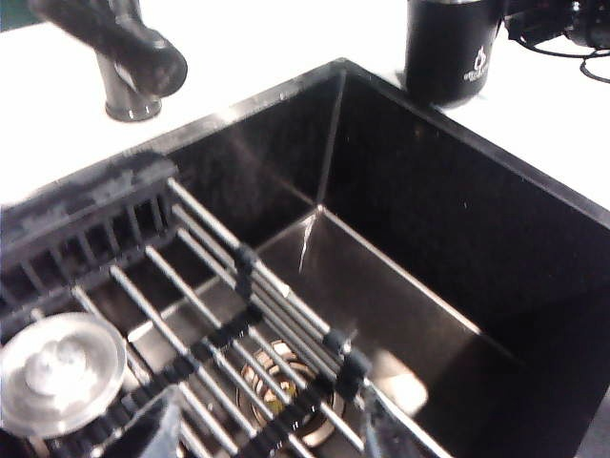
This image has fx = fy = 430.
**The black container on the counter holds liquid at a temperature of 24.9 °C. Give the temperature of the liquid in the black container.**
24.9 °C

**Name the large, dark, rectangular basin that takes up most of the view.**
a sink

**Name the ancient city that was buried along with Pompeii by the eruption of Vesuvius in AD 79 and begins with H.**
Herculaneum

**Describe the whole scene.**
A dark sink is set into a pale counter, with a rack of metal bars lying over part of it and a round metal object resting on the bars. The drain is visible below the rack, and a small pale object lies nearby. A black cup-like container stands on the counter by the far corner, with part of a dark faucet at the upper left.

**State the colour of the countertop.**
white

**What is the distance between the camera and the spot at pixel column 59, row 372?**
Estimated at 11.3 in.

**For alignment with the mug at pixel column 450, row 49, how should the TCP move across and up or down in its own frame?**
The move is 5.3 in to the right and 1.2 in up.

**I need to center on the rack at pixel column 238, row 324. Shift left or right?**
The answer is left.

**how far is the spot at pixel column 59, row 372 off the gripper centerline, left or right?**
My estimate is 6.3 in to the left.

